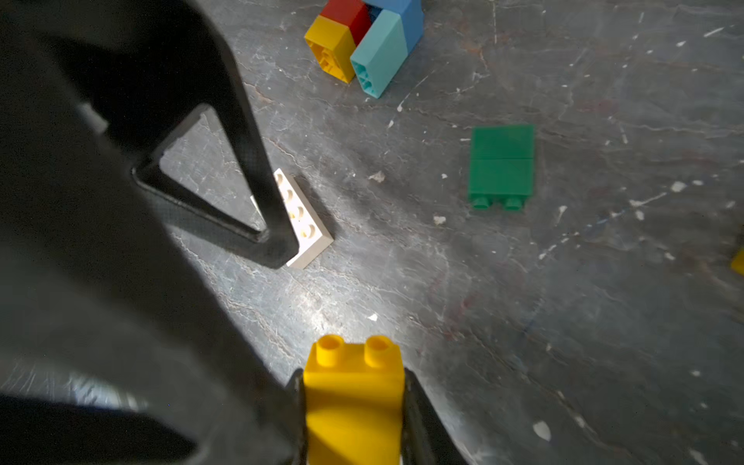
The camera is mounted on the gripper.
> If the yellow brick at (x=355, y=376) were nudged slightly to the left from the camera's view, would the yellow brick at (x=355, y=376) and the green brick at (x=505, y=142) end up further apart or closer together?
further apart
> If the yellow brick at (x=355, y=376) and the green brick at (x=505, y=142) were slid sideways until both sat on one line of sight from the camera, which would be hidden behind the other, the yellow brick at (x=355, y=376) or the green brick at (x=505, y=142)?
the green brick
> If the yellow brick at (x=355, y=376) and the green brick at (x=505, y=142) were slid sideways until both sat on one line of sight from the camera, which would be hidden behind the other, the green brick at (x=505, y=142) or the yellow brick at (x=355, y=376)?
the green brick
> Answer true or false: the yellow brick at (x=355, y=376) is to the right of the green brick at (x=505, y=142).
false
